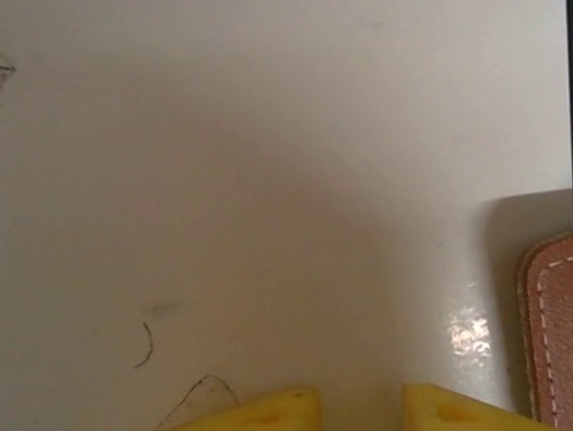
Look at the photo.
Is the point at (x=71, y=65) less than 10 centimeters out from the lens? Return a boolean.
True
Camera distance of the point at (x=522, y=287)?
8.3 centimeters
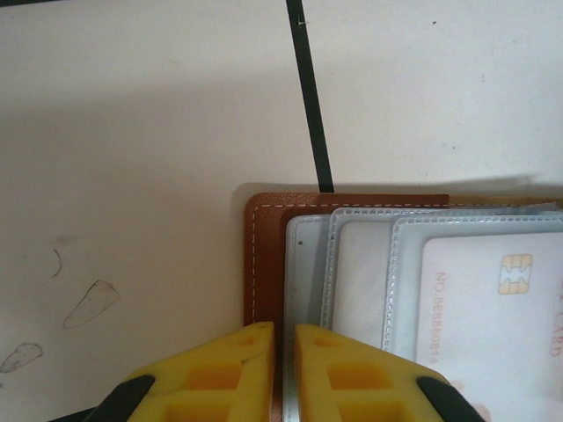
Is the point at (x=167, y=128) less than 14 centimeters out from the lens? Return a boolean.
True
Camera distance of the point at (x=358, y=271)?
8.8 centimeters
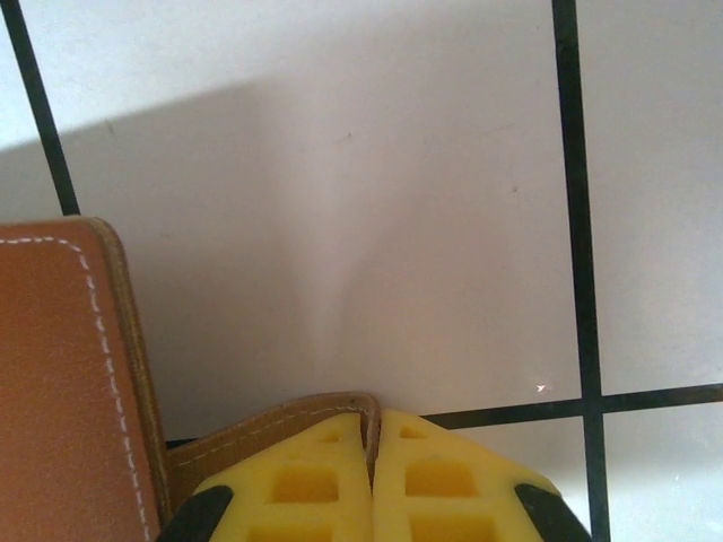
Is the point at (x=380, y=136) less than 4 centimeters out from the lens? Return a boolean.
False
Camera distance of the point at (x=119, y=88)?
8.6 centimeters
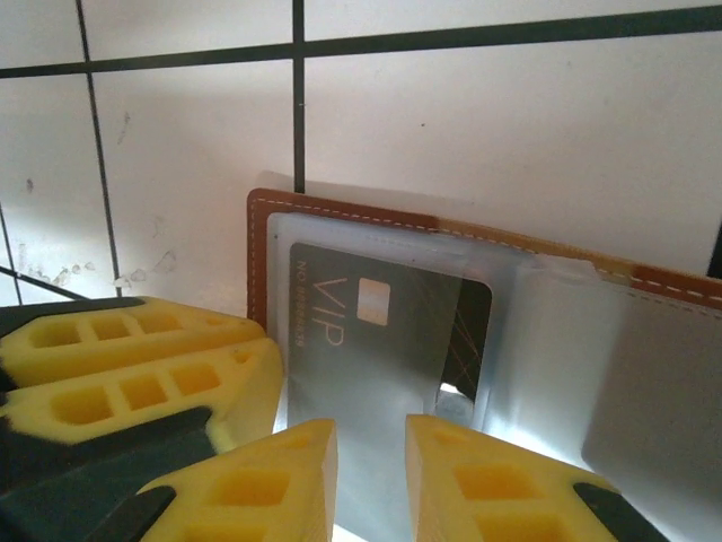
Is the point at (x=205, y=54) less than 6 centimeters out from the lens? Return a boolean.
False
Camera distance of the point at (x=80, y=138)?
18.0 centimeters
